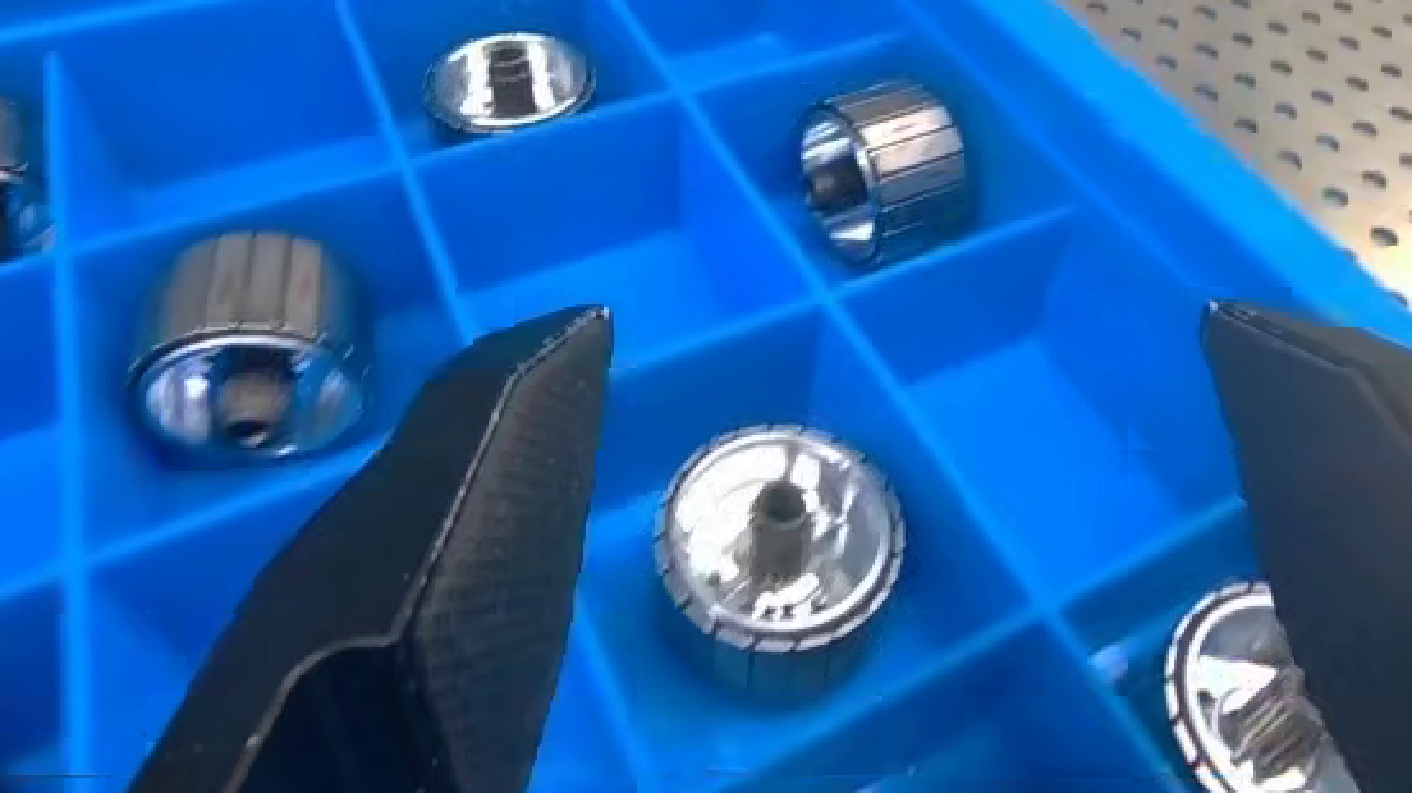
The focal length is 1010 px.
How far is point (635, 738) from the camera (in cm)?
11.0
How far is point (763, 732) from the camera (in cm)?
14.0
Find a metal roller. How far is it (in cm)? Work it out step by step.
Location: (251, 354)
Endpoints: (249, 234), (249, 461)
Size in pixels = 461 - 234 = 227 px
Actual size ≈ 3.6 cm
Distance from the camera = focal length · actual size / size in pixels = 1010 · 3.6 / 227 = 16.0 cm
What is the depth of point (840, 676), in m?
0.141
